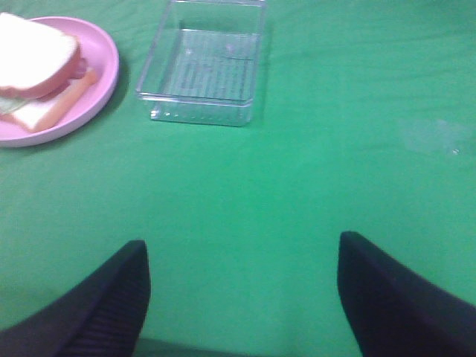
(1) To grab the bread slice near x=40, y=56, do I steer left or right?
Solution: Left.
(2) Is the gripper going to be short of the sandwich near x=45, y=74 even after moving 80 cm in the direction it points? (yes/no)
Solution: No.
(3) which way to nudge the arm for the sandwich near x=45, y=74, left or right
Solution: Left.
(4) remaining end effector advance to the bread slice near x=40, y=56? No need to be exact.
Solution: ~0.35 m.
